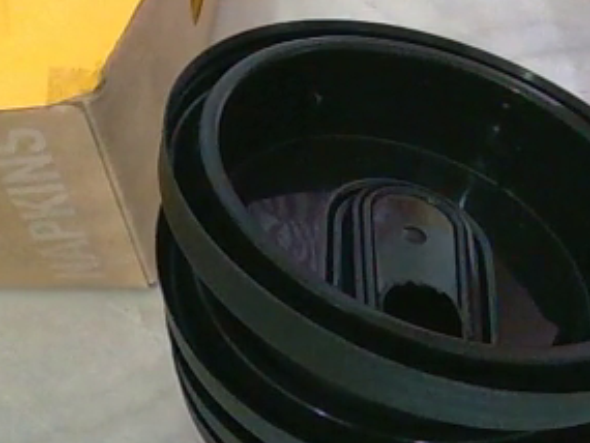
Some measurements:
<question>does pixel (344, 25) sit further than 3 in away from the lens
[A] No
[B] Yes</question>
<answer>[B] Yes</answer>
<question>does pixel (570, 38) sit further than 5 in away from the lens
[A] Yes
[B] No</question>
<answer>[A] Yes</answer>
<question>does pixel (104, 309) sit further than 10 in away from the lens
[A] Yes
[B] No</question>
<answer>[B] No</answer>
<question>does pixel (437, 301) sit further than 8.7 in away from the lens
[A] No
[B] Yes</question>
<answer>[A] No</answer>
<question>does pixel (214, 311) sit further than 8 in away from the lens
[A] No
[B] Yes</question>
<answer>[A] No</answer>
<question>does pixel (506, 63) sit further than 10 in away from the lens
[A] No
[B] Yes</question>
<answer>[A] No</answer>
